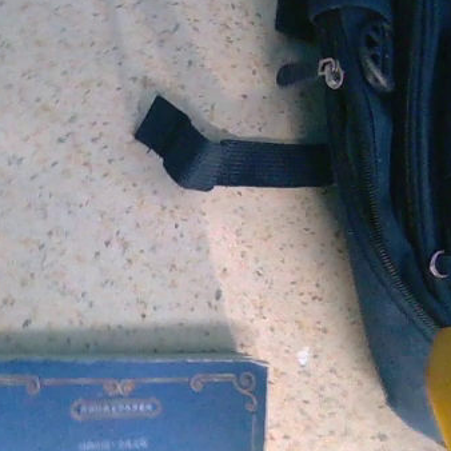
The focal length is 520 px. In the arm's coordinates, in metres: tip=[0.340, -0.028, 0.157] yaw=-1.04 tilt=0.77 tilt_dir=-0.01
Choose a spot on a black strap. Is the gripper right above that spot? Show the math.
Black strap: pixel (200, 164)
Where the gripper would land: (22, 293)
Offset right in the picture ≈ 0.066 m
Offset up in the picture ≈ 0.055 m
Picture right, in the arm's axes = (cos(yaw), sin(yaw)) = (cos(-1.04), sin(-1.04)) = (0.506, -0.862)
Picture up, in the arm's axes = (-sin(yaw), cos(yaw)) = (0.862, 0.506)
Move = offset right * picture right + offset up * picture up = 0.066 * (0.506, -0.862) + 0.055 * (0.862, 0.506) = (0.081, -0.029) m
Target = tip + move = (0.340, -0.028) + (0.081, -0.029) = (0.421, -0.057) m
Distance to move = sqrt(0.081^2 + (-0.029)^2) = 0.086 m
Lined up (within 0.02 m)? 0.086 >= 0.02, so no
